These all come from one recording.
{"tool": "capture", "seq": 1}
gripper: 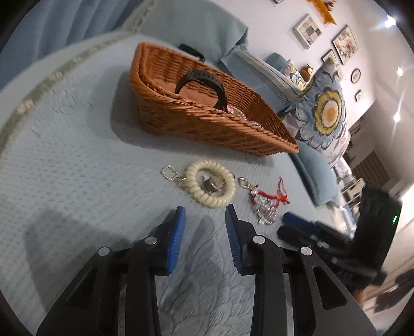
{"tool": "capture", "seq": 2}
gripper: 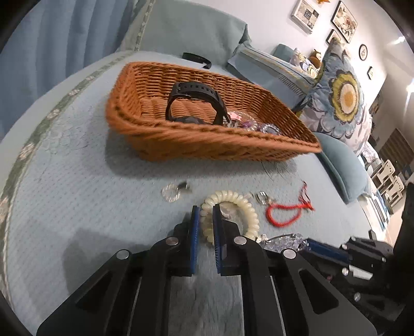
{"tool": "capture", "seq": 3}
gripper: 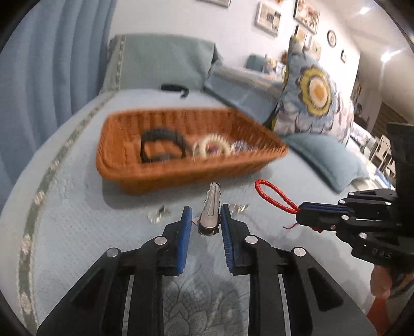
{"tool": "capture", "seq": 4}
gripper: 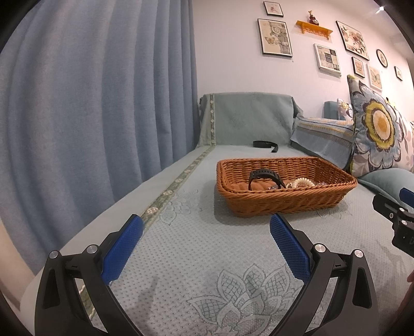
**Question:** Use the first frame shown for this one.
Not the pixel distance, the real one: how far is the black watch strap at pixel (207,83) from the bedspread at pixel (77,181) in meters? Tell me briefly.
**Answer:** Around 0.15 m, point to point.

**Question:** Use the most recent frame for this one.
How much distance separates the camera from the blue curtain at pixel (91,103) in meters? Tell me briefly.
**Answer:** 0.33 m from the camera.

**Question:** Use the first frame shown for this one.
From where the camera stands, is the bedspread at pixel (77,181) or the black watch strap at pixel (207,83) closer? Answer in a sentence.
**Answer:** The bedspread is closest.

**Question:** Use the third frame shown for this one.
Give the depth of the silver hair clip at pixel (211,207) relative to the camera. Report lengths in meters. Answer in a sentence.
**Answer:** Its depth is about 0.12 m.

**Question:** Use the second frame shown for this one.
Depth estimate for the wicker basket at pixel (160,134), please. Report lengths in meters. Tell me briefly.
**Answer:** Maybe 0.10 m.

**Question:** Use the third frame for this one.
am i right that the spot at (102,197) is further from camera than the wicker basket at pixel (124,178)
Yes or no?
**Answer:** Yes

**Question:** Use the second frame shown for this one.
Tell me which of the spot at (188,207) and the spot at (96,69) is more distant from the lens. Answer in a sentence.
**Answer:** The spot at (96,69) is farther.

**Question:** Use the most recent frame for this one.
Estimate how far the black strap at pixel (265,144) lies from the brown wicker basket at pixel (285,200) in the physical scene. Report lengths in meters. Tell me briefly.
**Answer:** About 0.91 m apart.

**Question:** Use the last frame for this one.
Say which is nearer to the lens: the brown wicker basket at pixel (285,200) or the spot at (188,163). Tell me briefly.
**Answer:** Closer: the brown wicker basket at pixel (285,200)

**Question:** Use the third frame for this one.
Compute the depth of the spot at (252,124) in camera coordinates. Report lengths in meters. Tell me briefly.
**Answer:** Around 0.32 m.

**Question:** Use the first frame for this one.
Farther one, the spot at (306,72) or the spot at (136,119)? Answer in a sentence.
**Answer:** The spot at (306,72), it's more distant.

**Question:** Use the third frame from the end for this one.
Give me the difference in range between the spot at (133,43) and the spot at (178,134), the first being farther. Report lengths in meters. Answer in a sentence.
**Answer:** The spot at (133,43) is 0.57 m farther back.

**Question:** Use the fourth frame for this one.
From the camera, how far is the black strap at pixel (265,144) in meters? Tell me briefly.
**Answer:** About 1.06 m from the camera.

